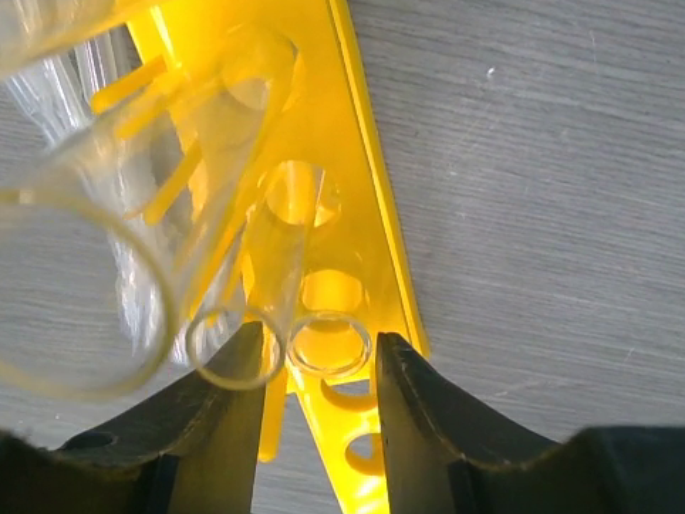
Q: Looking at this photo, is the spot at (x=78, y=244) farther from the camera than the spot at (x=441, y=450)? Reply YES or NO.
A: YES
Q: how far away is the spot at (x=658, y=134) from the camera in this shot
In inches, please. Roughly is fine. Answer in a sentence.
A: The camera is separated from the spot at (x=658, y=134) by 9 inches.
Q: How far away from the viewer does the spot at (x=91, y=250) sit (inches)? Roughly is fine. Answer in a sentence.
A: Along the camera's viewing axis, the spot at (x=91, y=250) is 10 inches out.
Q: I want to know how far the spot at (x=682, y=342) is from the camera. In inches, please. Roughly is fine. Answer in a sentence.
A: Relative to the camera, the spot at (x=682, y=342) sits at a depth of 11 inches.
Q: How far away from the viewer does the spot at (x=653, y=137) sit (inches)? Roughly is fine. Answer in a sentence.
A: Looking through the camera, the spot at (x=653, y=137) is about 9 inches away.
Q: I need to know if the spot at (x=33, y=210) is closer than 5 inches to the camera. Reply YES or NO.
A: NO
